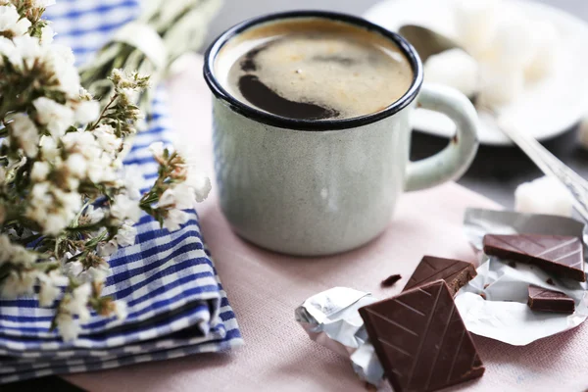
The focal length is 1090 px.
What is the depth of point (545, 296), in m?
0.38
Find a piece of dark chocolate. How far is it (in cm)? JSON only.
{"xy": [541, 252], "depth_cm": 39.1}
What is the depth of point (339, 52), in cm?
41.7
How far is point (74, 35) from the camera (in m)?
0.48
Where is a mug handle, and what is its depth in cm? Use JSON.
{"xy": [455, 147], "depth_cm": 41.3}
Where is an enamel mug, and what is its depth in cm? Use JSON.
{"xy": [327, 160], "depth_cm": 37.5}
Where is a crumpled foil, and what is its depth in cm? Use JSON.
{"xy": [342, 328], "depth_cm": 35.9}
